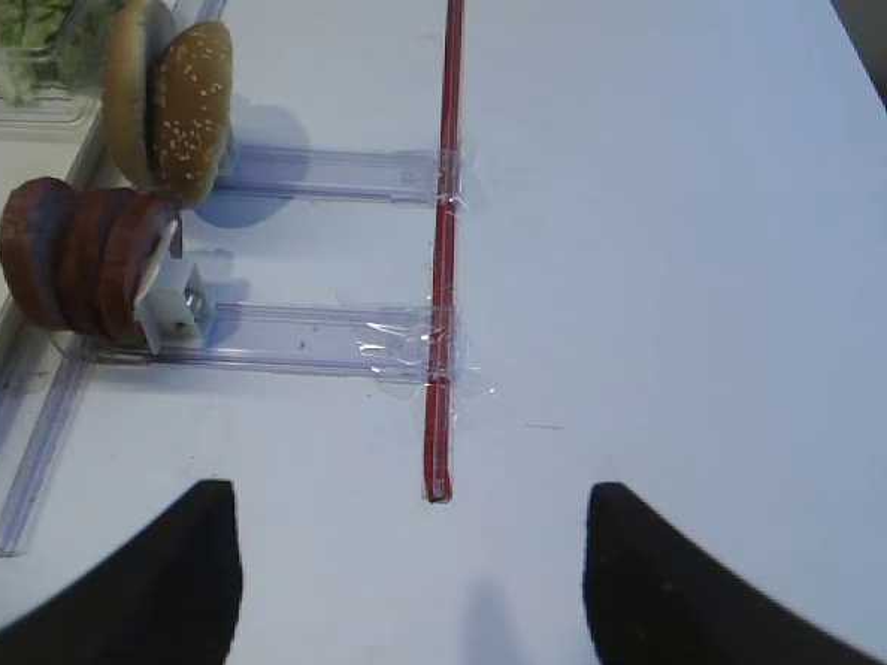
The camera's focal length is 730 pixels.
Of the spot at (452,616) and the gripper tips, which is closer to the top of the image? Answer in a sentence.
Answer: The gripper tips are closer to the top edge than the spot at (452,616).
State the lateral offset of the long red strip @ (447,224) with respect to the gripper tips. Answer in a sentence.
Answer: To be in line with the long red strip @ (447,224), the fingertips should slide 0.8 in right.
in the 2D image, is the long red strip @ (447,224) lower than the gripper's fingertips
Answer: No.
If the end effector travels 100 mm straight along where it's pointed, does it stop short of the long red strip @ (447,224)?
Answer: yes
